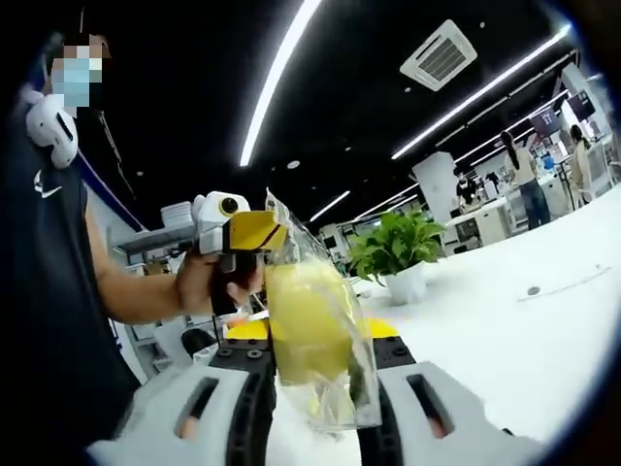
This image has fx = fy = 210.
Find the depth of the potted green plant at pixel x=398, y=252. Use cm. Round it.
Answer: roughly 56 centimeters
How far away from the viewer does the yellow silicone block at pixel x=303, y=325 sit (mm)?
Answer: roughly 79 millimeters
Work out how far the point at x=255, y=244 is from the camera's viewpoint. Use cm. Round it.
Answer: roughly 14 centimeters
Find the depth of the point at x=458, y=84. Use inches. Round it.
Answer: roughly 78 inches
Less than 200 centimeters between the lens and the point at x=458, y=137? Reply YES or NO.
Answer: NO
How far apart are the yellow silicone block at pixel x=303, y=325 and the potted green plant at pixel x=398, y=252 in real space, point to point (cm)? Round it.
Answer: roughly 55 centimeters
